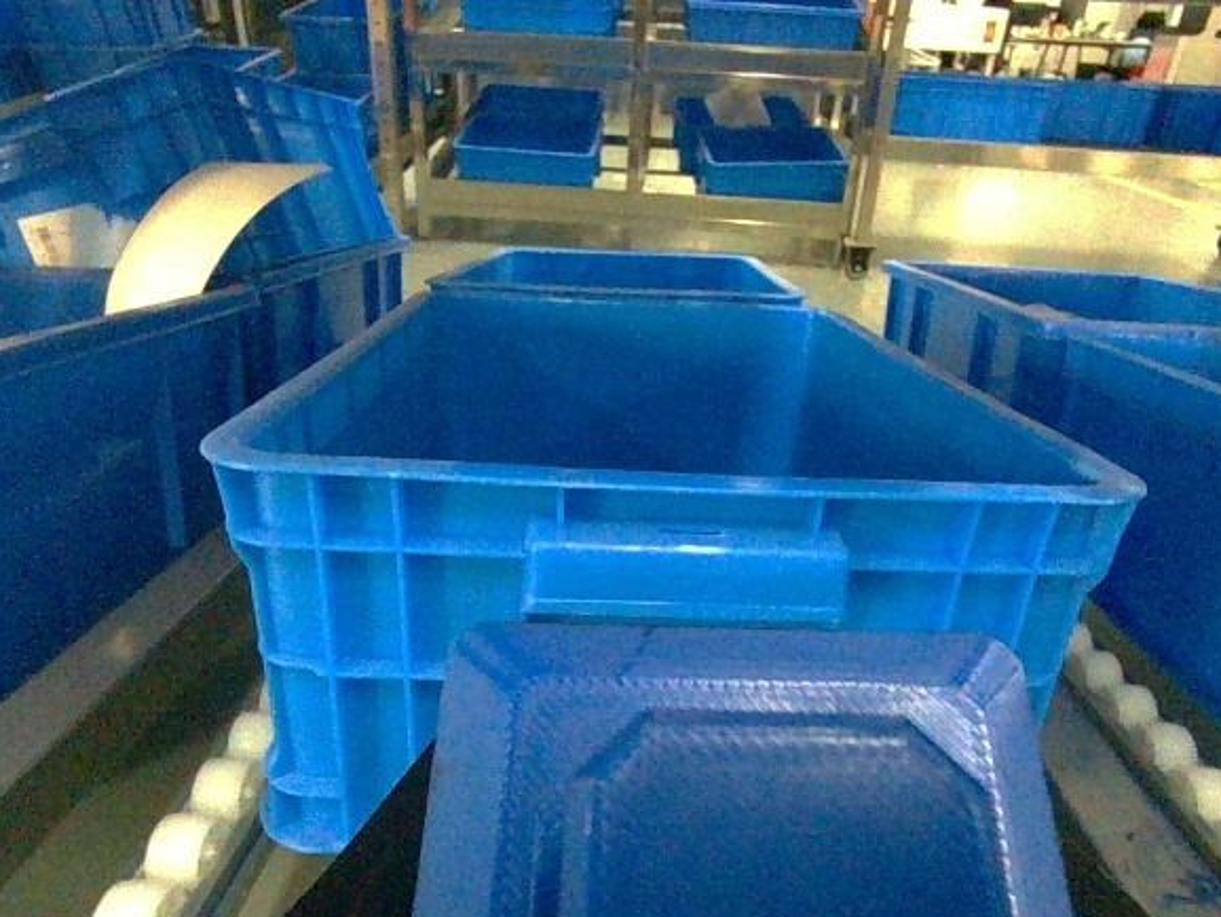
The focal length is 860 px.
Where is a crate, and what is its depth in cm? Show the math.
Location: (797, 782)
Edge pixels: (427, 819), (1050, 819)
Apparent size = 1050 - 427 = 623 px
Physical size ~ 4.6 cm
Depth = focal length * physical size / apparent size = 860 * 4.6 / 623 = 6.3 cm
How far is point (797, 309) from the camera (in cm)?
66.0
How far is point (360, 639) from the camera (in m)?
0.292
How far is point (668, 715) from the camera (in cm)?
6.5
